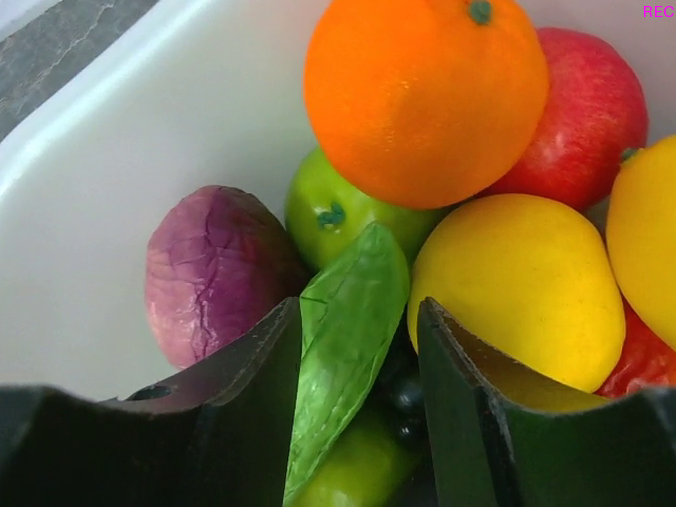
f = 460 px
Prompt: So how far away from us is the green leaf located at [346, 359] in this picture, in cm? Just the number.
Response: 15.0

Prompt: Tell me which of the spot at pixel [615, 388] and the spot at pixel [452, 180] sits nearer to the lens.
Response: spot at pixel [452, 180]

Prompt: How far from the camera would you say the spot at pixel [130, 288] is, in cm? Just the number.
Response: 18.7

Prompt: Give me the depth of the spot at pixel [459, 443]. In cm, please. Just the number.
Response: 7.9

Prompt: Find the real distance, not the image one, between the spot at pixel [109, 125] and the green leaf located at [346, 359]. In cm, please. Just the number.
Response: 10.8

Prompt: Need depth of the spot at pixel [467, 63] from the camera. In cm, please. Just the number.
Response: 11.9

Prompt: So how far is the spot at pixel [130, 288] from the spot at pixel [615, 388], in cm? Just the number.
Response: 19.2

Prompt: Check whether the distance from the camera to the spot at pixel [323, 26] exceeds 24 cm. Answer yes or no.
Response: No.

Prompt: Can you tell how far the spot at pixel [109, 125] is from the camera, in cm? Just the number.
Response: 15.1

